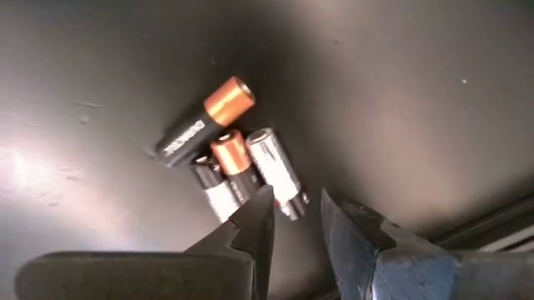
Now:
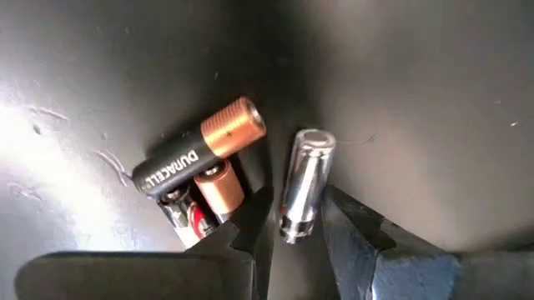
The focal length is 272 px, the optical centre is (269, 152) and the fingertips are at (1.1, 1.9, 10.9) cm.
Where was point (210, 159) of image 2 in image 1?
[215, 127]
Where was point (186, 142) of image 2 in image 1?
[194, 115]
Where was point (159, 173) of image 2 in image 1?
[175, 142]
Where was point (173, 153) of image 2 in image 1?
[185, 125]
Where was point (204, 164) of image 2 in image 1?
[212, 131]
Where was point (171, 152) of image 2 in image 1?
[183, 125]
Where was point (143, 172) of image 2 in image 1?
[163, 144]
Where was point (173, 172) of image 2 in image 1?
[186, 140]
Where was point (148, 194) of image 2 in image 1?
[168, 162]
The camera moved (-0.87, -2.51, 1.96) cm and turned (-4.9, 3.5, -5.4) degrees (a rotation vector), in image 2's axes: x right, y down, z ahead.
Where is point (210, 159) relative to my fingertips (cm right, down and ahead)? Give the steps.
Same point in image 1: (215, 127)
Lens distortion: small
Without the rotation = (215, 127) rotated by (4.9, -3.5, 5.4) degrees = (201, 97)
Shift in y = 97 − 159 = -62 px
Pixels from centre = 97 − 152 = -55 px
Depth = (focal length × move down − pixels from centre × move ahead) ÷ shift = (272 × (-2.51) − (-55) × 1.96) ÷ (-62) = (-682.72 − (-107.8)) ÷ (-62) = -574.92 ÷ (-62) = 9.3 cm
Right of the camera = (x − centre x) × depth ÷ focal length = (210 − 269) × 9.3 ÷ 272 = -2.0 cm
Down from the camera = (y − centre y) × depth ÷ focal length = (159 − 152) × 9.3 ÷ 272 = 0.2 cm
From the fingertips = (right, down, depth) − fingertips = (-2.0, 0.2, 9.3) − (1.1, 1.9, 10.9) = (-3.1, -1.7, -1.6) cm
Between the fingers? no
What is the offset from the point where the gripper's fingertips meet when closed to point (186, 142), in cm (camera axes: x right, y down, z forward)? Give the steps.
Same point in image 1: (194, 115)
Lens distortion: small
Without the rotation = (194, 115) rotated by (4.9, -3.5, 5.4) degrees = (179, 82)
Shift in y = 82 − 142 = -60 px
Pixels from centre = 82 − 152 = -70 px
Depth = (focal length × move down − pixels from centre × move ahead) ÷ shift = (272 × (-2.51) − (-70) × 1.96) ÷ (-60) = (-682.72 − (-137.2)) ÷ (-60) = -545.52 ÷ (-60) = 9.1 cm
Right of the camera = (x − centre x) × depth ÷ focal length = (186 − 269) × 9.1 ÷ 272 = -2.8 cm
Down from the camera = (y − centre y) × depth ÷ focal length = (142 − 152) × 9.1 ÷ 272 = -0.3 cm
From the fingertips = (right, down, depth) − fingertips = (-2.8, -0.3, 9.1) − (1.1, 1.9, 10.9) = (-3.9, -2.2, -1.8) cm
Between the fingers? no
